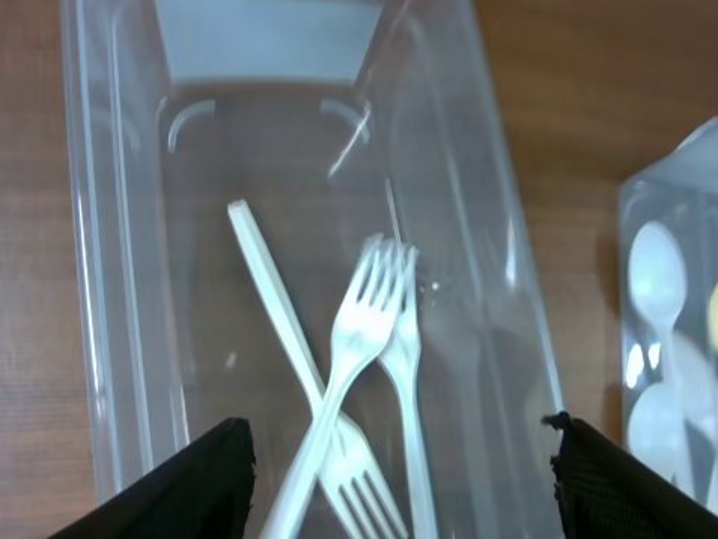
In the photo, the white plastic utensil at pixel (349, 473) is found to the left of the gripper.
Only counting the approach direction, the thin white utensil at pixel (399, 359) is forward of the fingertip plane by 13 cm.
Depth-wise, along the approach, the white plastic utensil at pixel (349, 473) lies in front of the fingers by 9 cm.
